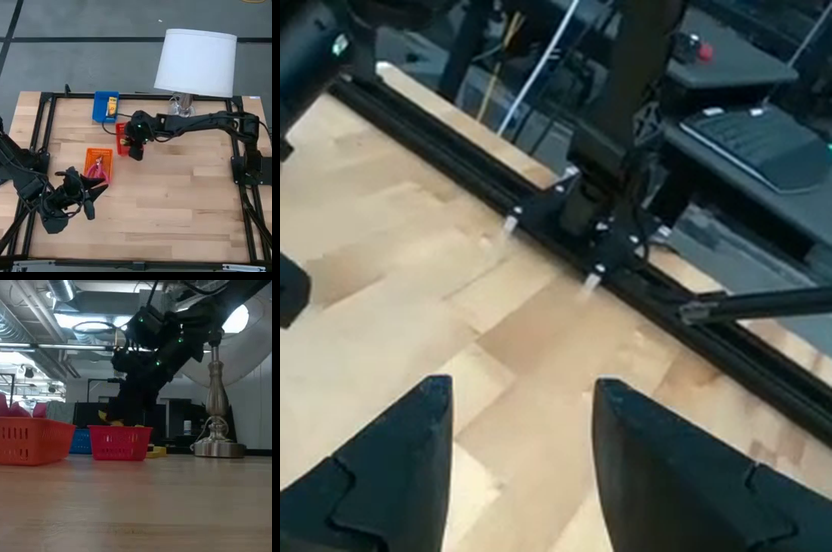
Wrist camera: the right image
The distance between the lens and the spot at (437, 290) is 0.57 m.
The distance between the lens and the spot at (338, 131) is 0.72 m.
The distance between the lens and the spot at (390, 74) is 0.90 m.
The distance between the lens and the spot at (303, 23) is 0.28 m.
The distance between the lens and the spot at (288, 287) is 0.27 m.
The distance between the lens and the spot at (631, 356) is 0.64 m.
